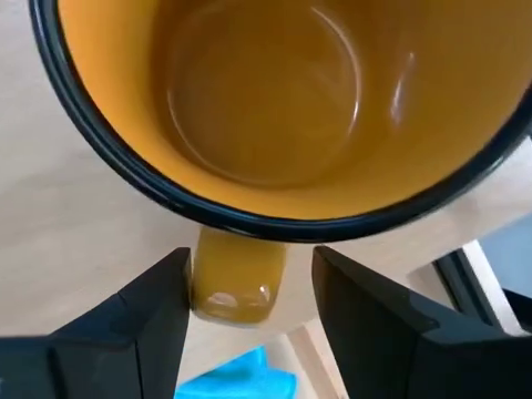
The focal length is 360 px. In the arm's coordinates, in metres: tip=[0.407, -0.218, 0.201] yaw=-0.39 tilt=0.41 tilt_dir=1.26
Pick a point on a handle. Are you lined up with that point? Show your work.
Handle: at (238, 264)
Where the gripper would land: (256, 261)
Error right in the picture ~ -0.006 m
Error up in the picture ~ 0.001 m
Picture right, in the arm's axes = (cos(yaw), sin(yaw)) = (cos(-0.39), sin(-0.39)) = (0.925, -0.380)
Picture up, in the arm's axes = (-sin(yaw), cos(yaw)) = (0.380, 0.925)
Move = error right * picture right + error up * picture up = -0.006 * (0.925, -0.380) + 0.001 * (0.380, 0.925) = (-0.005, 0.003) m
New position = tip + move = (0.407, -0.218) + (-0.005, 0.003) = (0.402, -0.215) m
Length of the move = sqrt((-0.005)**2 + 0.003**2) = 0.006 m
Lined up (within 0.02 m)? 0.006 < 0.02, so yes
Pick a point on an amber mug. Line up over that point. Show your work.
Amber mug: at (299, 118)
Where the gripper would land: (256, 261)
Error right in the picture ~ 0.019 m
Error up in the picture ~ 0.053 m
Picture right, in the arm's axes = (cos(yaw), sin(yaw)) = (cos(-0.39), sin(-0.39)) = (0.925, -0.380)
Picture up, in the arm's axes = (-sin(yaw), cos(yaw)) = (0.380, 0.925)
Move = error right * picture right + error up * picture up = 0.019 * (0.925, -0.380) + 0.053 * (0.380, 0.925) = (0.038, 0.042) m
New position = tip + move = (0.407, -0.218) + (0.038, 0.042) = (0.445, -0.176) m
Length of the move = sqrt(0.038**2 + 0.042**2) = 0.057 m
Lined up to begin with (within 0.02 m)? 0.057 >= 0.02, so no
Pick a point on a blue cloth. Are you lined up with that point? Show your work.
Blue cloth: at (243, 380)
Where the gripper would land: (256, 261)
Error right in the picture ~ 0.001 m
Error up in the picture ~ -0.113 m
Picture right, in the arm's axes = (cos(yaw), sin(yaw)) = (cos(-0.39), sin(-0.39)) = (0.925, -0.380)
Picture up, in the arm's axes = (-sin(yaw), cos(yaw)) = (0.380, 0.925)
Move = error right * picture right + error up * picture up = 0.001 * (0.925, -0.380) + (-0.113) * (0.380, 0.925) = (-0.042, -0.105) m
New position = tip + move = (0.407, -0.218) + (-0.042, -0.105) = (0.365, -0.323) m
Length of the move = sqrt((-0.042)**2 + (-0.105)**2) = 0.113 m
Lined up (within 0.02 m)? 0.113 >= 0.02, so no
